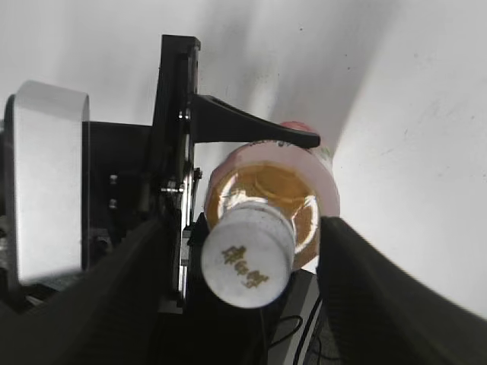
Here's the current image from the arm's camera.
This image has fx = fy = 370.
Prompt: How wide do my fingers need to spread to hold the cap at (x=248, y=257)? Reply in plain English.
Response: From the image, the width of the cap at (x=248, y=257) is estimated at 0.027 meters.

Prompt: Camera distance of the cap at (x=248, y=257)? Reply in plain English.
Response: The distance from the camera to the cap at (x=248, y=257) is 0.111 meters.

